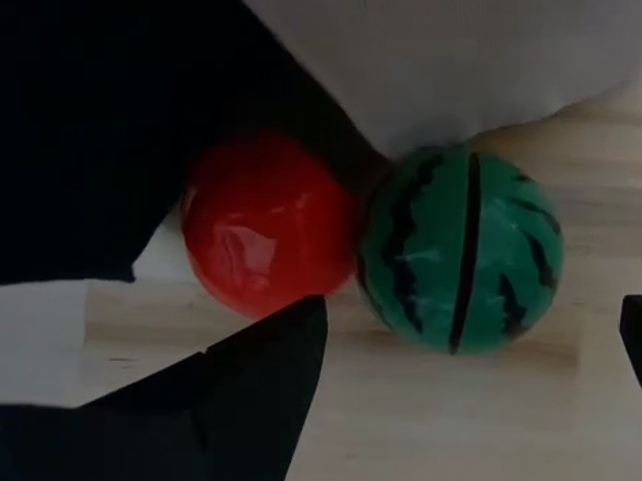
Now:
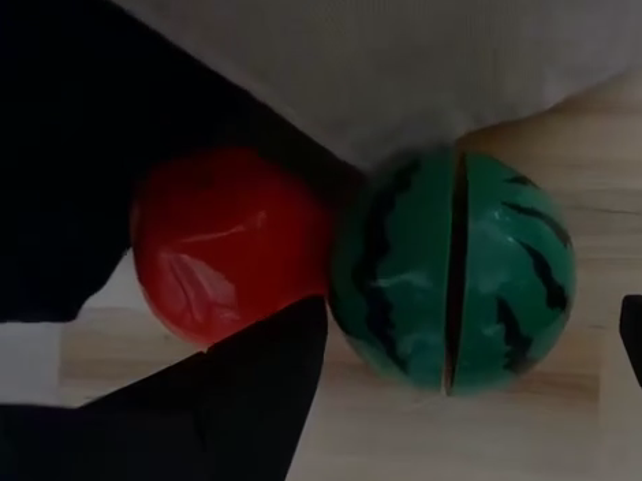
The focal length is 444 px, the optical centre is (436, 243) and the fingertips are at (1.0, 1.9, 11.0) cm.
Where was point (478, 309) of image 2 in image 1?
[484, 283]
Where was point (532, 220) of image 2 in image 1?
[532, 214]
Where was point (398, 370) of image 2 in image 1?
[414, 330]
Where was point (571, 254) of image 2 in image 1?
[561, 243]
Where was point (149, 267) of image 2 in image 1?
[200, 236]
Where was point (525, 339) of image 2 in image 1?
[520, 309]
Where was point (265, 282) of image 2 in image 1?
[297, 255]
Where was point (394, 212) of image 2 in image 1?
[418, 199]
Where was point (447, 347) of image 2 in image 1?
[455, 314]
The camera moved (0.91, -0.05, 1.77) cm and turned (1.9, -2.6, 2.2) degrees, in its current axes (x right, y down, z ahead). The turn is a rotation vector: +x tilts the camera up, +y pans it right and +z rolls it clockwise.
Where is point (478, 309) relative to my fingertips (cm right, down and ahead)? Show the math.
In image 1: (484, 283)
Lens distortion: small
Without the rotation = (484, 283) rotated by (-1.9, 2.6, -2.2) degrees = (507, 296)
Parallax in x = 507 - 478 = 29 px
Pixels from centre = 507 - 436 = 71 px
Depth = (focal length * move right - pixels from centre * move ahead) / parallax = (444 * 0.91 - 71 * 1.77) / 29 = (404.04 - 125.67) / 29 = 278.37 / 29 = 9.6 cm
Right of the camera = (x - centre x) * depth / focal length = (478 - 436) * 9.6 / 444 = 0.9 cm
Down from the camera = (y - centre y) * depth / focal length = (309 - 243) * 9.6 / 444 = 1.4 cm
From the fingertips = (right, down, depth) - fingertips = (0.9, 1.4, 9.6) - (1.0, 1.9, 11.0) = (-0.1, -0.5, -1.4) cm
Between the fingers? yes
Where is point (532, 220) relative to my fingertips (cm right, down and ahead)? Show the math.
In image 1: (532, 214)
Lens distortion: small
Without the rotation = (532, 214) rotated by (-1.9, 2.6, -2.2) degrees = (552, 224)
Parallax in x = 552 - 532 = 20 px
Pixels from centre = 552 - 436 = 116 px
Depth = (focal length * move right - pixels from centre * move ahead) / parallax = (444 * 0.91 - 116 * 1.77) / 20 = (404.04 - 205.32) / 20 = 198.72 / 20 = 9.9 cm
Right of the camera = (x - centre x) * depth / focal length = (532 - 436) * 9.9 / 444 = 2.1 cm
Down from the camera = (y - centre y) * depth / focal length = (220 - 243) * 9.9 / 444 = -0.5 cm
From the fingertips = (right, down, depth) - fingertips = (2.1, -0.5, 9.9) - (1.0, 1.9, 11.0) = (1.1, -2.4, -1.1) cm
Between the fingers? no
